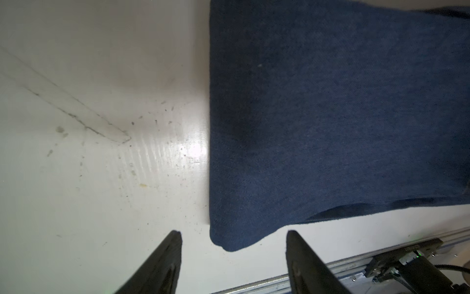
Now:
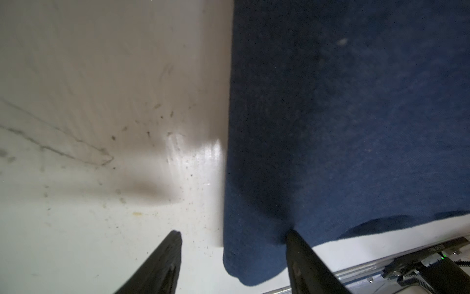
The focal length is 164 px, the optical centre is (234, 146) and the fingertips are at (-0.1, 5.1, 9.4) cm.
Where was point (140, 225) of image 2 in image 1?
[144, 196]
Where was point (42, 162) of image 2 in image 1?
[84, 138]
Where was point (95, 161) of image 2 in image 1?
[118, 140]
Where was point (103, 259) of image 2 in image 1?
[113, 225]
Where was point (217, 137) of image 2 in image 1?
[203, 126]
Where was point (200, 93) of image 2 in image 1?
[192, 95]
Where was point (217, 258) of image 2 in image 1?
[205, 235]
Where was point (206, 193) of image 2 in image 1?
[195, 172]
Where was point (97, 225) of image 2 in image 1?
[112, 193]
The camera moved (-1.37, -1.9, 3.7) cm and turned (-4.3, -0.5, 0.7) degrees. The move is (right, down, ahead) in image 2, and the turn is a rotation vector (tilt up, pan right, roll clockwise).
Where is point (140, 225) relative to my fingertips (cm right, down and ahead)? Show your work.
In image 1: (144, 196)
Lens distortion: small
With the camera's turn undone = (144, 196) rotated by (4.3, 0.5, -0.7) degrees = (148, 184)
Shift in y = 184 - 225 = -41 px
Pixels from centre = 184 - 146 = 38 px
Depth = (focal length · move down - pixels from centre · move ahead) / shift = (164 · (-1.9) - 38 · 3.7) / (-41) = (-311.6 - 140.6) / (-41) = -452.2 / (-41) = 11.0 cm
Right of the camera ≈ -6.3 cm
Down from the camera ≈ 5.0 cm
From the fingertips = (right, down, depth) - fingertips = (-6.3, 5.0, 11.0) - (-0.1, 5.1, 9.4) = (-6.2, -0.1, 1.6) cm
Between the fingers? no
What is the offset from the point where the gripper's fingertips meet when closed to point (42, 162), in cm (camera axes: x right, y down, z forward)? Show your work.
In image 1: (84, 138)
Lens distortion: small
With the camera's turn undone = (84, 138) rotated by (4.3, 0.5, -0.7) degrees = (86, 128)
Shift in x = 86 - 42 = 44 px
Pixels from centre = 86 - 234 = -148 px
Depth = (focal length · move right - pixels from centre · move ahead) / shift = (164 · (-1.37) - (-148) · 3.7) / 44 = (-224.68 - (-547.6)) / 44 = 322.92 / 44 = 7.3 cm
Right of the camera = (x - centre x) · depth / focal length = (42 - 234) · 7.3 / 164 = -8.5 cm
Down from the camera = (y - centre y) · depth / focal length = (162 - 146) · 7.3 / 164 = 0.7 cm
From the fingertips = (right, down, depth) - fingertips = (-8.5, 0.7, 7.3) - (-0.1, 5.1, 9.4) = (-8.4, -4.4, -2.1) cm
Between the fingers? no
